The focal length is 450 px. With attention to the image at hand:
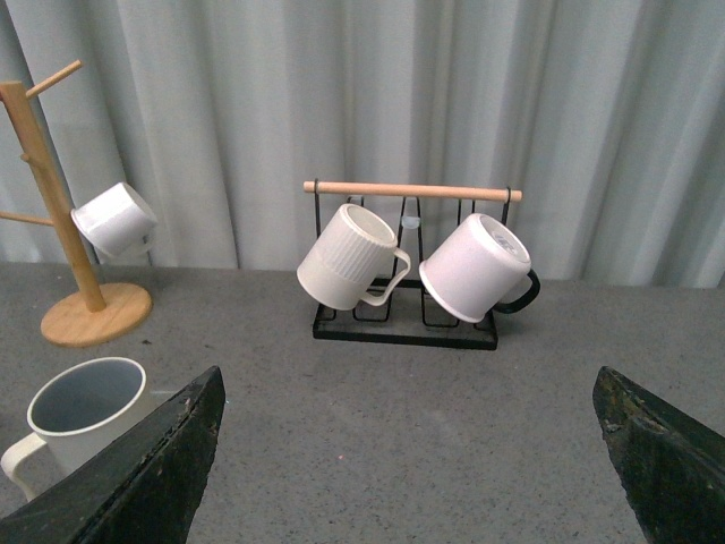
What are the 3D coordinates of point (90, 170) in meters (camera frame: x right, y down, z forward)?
(-0.371, -0.145, 0.607)

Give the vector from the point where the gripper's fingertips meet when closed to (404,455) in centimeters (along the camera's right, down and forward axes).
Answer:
(3.0, 13.8, 30.8)

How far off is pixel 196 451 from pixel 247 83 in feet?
1.86

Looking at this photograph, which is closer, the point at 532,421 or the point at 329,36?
the point at 532,421

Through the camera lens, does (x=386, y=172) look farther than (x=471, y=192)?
Yes

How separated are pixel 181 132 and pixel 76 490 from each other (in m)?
0.59

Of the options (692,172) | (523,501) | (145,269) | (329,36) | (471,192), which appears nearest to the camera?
(523,501)

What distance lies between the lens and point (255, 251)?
2.282 feet

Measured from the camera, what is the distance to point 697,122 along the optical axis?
21.65 inches

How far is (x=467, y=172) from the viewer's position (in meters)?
0.63

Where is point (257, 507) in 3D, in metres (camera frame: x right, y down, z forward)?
(-0.086, 0.187, 0.366)

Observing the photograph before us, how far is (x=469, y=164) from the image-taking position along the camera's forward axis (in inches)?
24.62

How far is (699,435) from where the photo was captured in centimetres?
7.5

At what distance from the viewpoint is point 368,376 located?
497 millimetres

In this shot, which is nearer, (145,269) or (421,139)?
(421,139)

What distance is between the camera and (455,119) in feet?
2.00

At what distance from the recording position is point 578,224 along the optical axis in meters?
0.64

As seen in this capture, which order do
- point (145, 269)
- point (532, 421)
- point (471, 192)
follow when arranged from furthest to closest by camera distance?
point (145, 269)
point (471, 192)
point (532, 421)

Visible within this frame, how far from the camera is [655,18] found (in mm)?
523

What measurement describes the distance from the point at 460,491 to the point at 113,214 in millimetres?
468

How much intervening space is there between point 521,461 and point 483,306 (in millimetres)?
157

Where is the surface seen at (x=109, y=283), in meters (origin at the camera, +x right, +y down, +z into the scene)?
(-0.367, 0.009, 0.648)

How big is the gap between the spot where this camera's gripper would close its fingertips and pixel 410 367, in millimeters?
419

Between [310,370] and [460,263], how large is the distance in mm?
202

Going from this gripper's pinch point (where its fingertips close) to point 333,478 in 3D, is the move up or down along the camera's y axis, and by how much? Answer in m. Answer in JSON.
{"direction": "down", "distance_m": 0.151}

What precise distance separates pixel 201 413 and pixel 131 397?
0.35 m

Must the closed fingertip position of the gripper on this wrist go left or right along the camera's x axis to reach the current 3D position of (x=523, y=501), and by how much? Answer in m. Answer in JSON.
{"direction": "right", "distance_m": 0.124}
